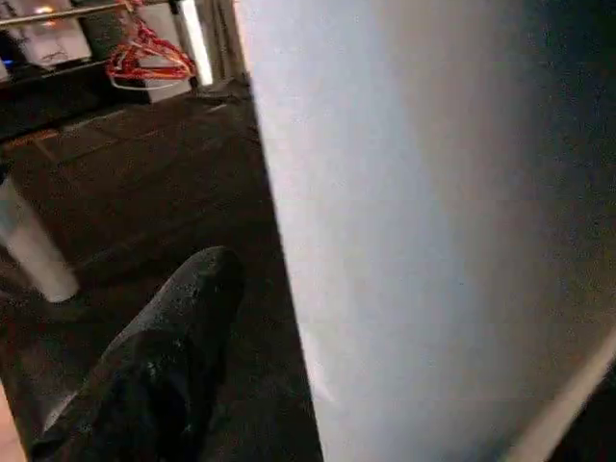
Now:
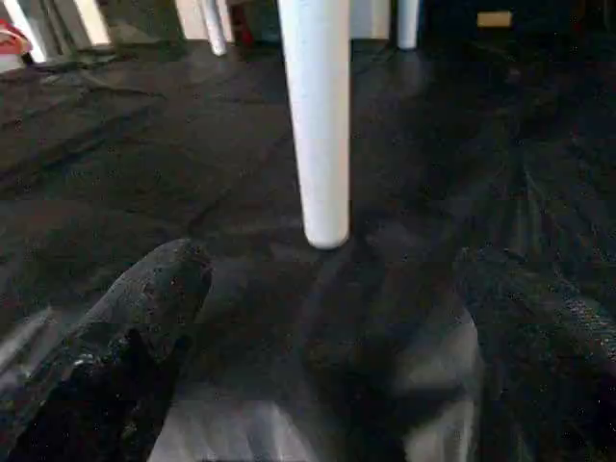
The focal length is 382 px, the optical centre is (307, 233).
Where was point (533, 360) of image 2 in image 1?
on the gripper
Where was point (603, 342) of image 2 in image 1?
on the gripper
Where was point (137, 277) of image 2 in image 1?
on the gripper
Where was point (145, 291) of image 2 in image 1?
on the gripper
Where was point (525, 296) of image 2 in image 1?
on the gripper
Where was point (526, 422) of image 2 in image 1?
on the gripper
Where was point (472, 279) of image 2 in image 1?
on the gripper
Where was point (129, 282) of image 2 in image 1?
on the gripper
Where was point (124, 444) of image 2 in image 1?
on the gripper
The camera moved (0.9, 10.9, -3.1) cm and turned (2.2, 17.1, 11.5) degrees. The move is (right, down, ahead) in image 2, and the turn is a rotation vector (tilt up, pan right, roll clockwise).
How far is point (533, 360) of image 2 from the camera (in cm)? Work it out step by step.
Same point in image 1: it moves with the camera, so can't triangulate
Depth ≈ 7.0 cm
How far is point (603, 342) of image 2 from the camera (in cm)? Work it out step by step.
Same point in image 1: it moves with the camera, so can't triangulate
Depth ≈ 5.8 cm
